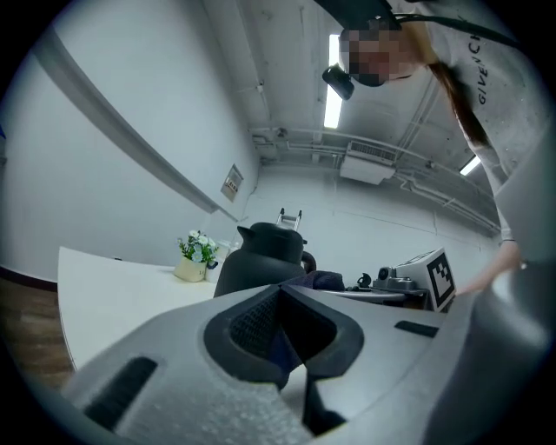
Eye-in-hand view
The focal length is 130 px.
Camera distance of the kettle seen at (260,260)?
15.6 cm
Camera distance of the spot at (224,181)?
200.5 cm
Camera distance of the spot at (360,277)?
203.3 cm
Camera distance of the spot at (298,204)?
267.7 cm
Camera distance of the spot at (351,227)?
236.1 cm
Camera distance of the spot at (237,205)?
252.4 cm
